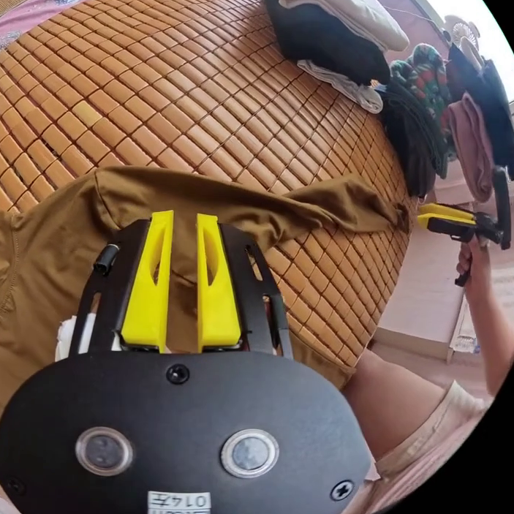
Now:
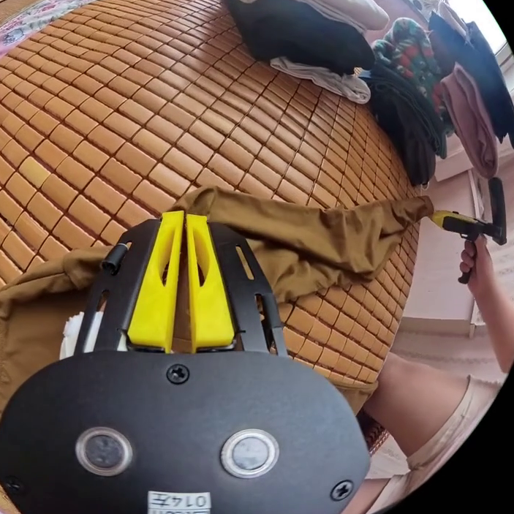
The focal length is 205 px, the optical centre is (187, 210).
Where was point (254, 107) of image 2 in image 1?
[278, 96]
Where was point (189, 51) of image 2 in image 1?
[229, 40]
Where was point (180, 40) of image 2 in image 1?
[222, 29]
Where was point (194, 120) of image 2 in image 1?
[227, 97]
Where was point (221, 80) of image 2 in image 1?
[254, 70]
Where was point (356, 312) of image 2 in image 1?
[343, 288]
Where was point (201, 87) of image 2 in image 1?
[237, 71]
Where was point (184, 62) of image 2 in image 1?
[224, 48]
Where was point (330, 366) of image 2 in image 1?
[315, 332]
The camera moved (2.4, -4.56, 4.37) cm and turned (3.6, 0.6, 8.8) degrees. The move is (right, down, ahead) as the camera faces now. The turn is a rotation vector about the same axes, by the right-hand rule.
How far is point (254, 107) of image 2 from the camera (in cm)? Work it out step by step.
Same point in image 1: (278, 96)
Lens distortion: too large to triangulate
Depth ≈ 26.3 cm
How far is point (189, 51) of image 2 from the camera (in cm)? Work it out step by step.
Same point in image 1: (229, 40)
Lens distortion: too large to triangulate
Depth ≈ 27.2 cm
